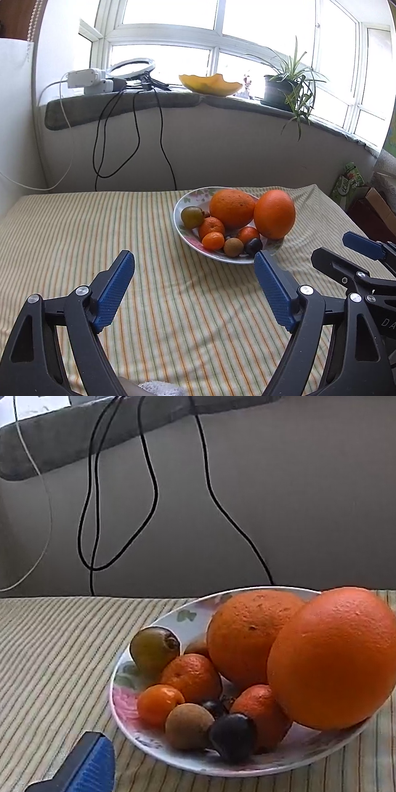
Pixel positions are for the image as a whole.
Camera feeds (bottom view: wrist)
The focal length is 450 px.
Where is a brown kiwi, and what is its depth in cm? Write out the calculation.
Position in the image: (188, 726)
Edge pixels: (165, 722), (209, 733)
Size in the image = sqrt((209 - 165)^2 + (733 - 722)^2) = 45 px
Actual size: about 2.4 cm
Distance = focal length * actual size / size in the image = 450 * 2.4 / 45 = 24.0 cm
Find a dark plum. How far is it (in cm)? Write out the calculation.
Position in the image: (234, 735)
Edge pixels: (209, 739), (256, 739)
Size in the image = 256 - 209 = 47 px
Actual size: about 2.3 cm
Distance = focal length * actual size / size in the image = 450 * 2.3 / 47 = 22.0 cm
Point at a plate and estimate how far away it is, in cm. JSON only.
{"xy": [300, 749], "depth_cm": 22.8}
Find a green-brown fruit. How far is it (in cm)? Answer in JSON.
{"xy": [154, 648], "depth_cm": 28.1}
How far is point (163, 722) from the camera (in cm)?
24.7
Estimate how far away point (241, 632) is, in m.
0.26
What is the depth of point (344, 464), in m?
0.46
